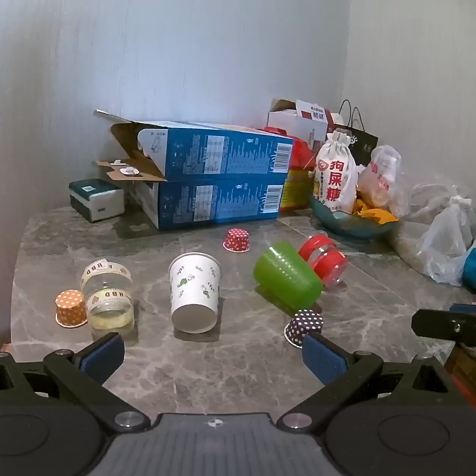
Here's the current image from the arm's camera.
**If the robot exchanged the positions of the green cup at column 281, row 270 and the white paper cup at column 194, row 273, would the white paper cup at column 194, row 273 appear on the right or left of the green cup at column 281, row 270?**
right

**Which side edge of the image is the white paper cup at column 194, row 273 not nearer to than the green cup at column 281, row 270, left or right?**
right

